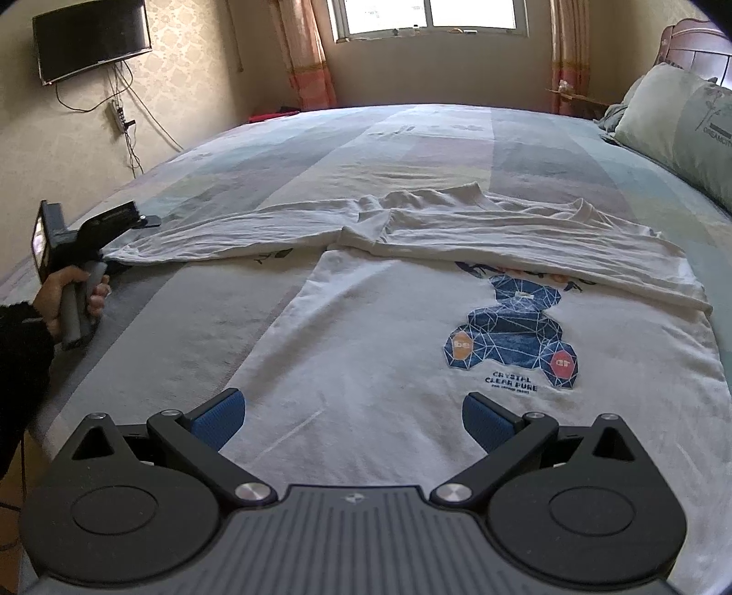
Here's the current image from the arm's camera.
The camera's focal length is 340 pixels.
Point (586,375) sits 20.1cm from the camera.
Along the camera's viewing axis, point (629,175) is 47.9cm out.
Point (614,369) sits 19.8cm from the camera.
The segment joining point (86,352) and point (266,89) has a length of 270.7cm.
